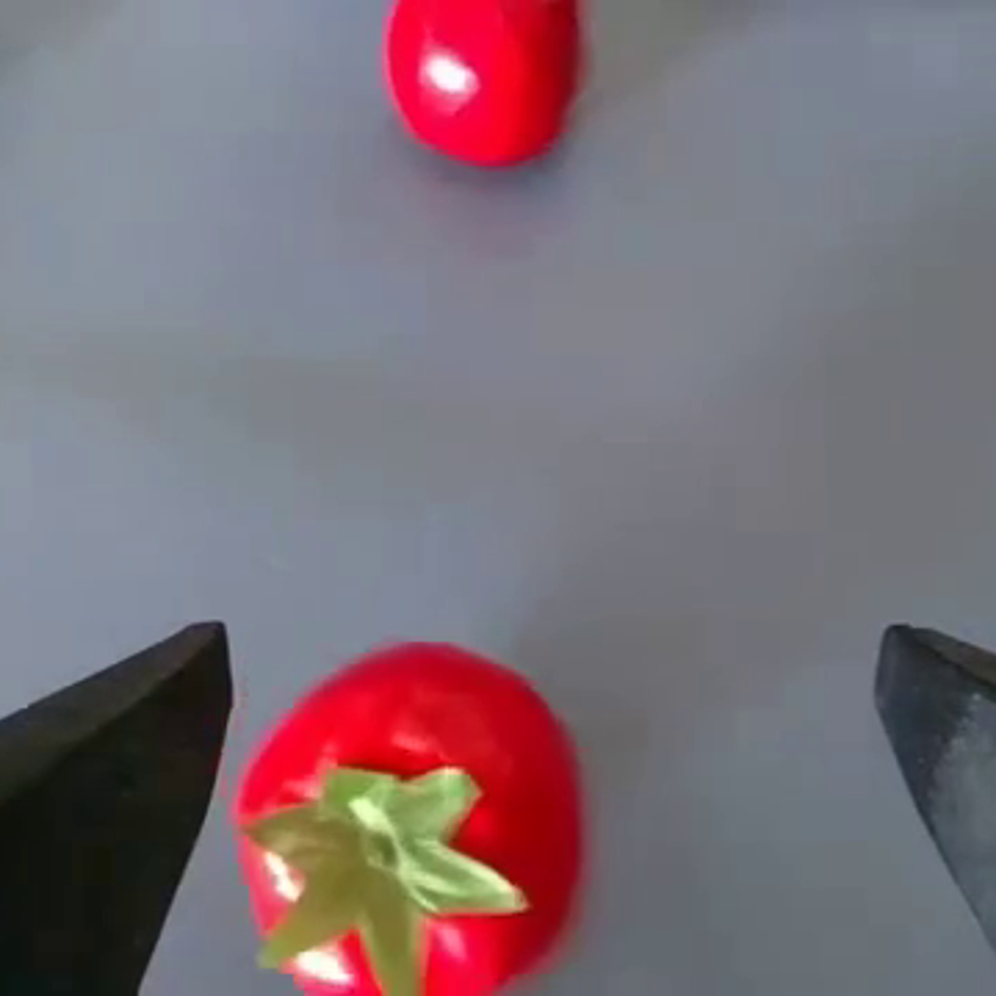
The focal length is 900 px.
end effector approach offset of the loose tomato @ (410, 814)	3.0 cm
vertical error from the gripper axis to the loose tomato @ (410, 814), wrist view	down 4.7 cm
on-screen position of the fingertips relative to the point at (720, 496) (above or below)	below
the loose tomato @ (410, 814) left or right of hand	left
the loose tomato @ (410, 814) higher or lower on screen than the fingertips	lower
